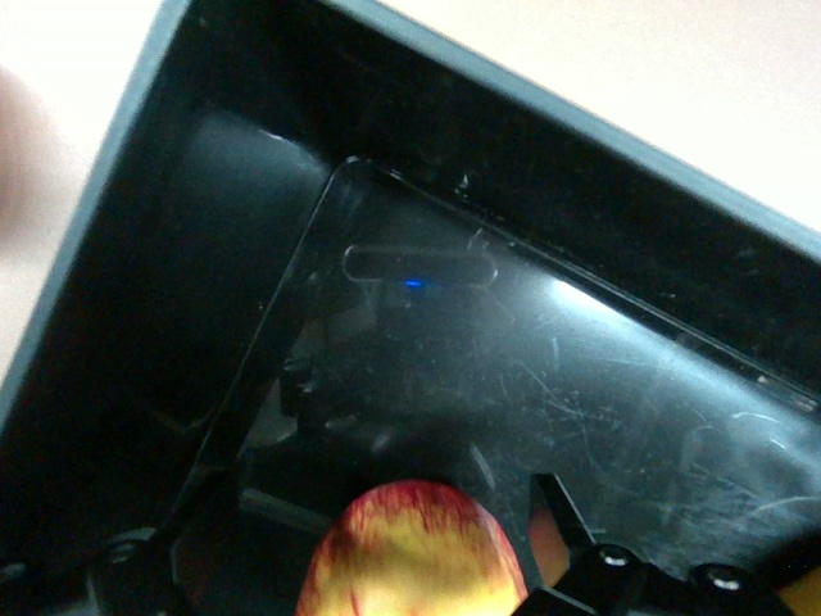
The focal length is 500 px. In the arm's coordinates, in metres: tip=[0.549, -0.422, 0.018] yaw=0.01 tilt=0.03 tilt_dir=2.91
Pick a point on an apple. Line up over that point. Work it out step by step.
Apple: pixel (414, 548)
Spot straight below the gripper: (383, 501)
Error right in the picture ≈ 0.011 m
Error up in the picture ≈ 0.005 m, after correcting for the viewing angle (in raw pixels, the point is below the landing spot)
Picture right, in the arm's axes = (cos(yaw), sin(yaw)) = (cos(0.01), sin(0.01)) = (1.000, 0.010)
Picture up, in the arm's axes = (-sin(yaw), cos(yaw)) = (-0.010, 1.000)
Move = error right · picture right + error up · picture up = 0.011 · (1.000, 0.010) + 0.005 · (-0.010, 1.000) = (0.011, 0.005) m
New position = tip + move = (0.549, -0.422) + (0.011, 0.005) = (0.560, -0.417) m
Distance to move = √(0.011² + 0.005²) = 0.012 m
Lined up before moving (within 0.02 m)? 0.012 < 0.02, so yes
